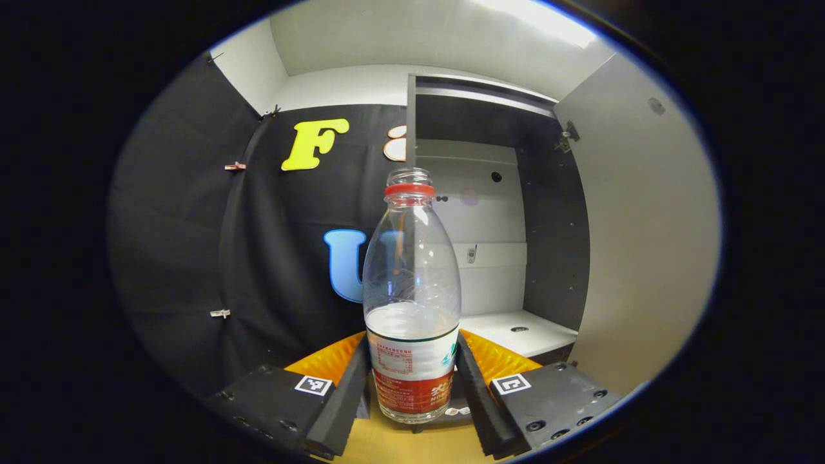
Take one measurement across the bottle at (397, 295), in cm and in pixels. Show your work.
Real span ≈ 5.7 cm
Opposite edges: (362, 297), (461, 294)
Apparent span = √((461 − 362)² + (297 − 294)²) = 99 px
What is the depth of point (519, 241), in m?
0.56
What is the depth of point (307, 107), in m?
0.79
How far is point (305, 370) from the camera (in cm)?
7.6
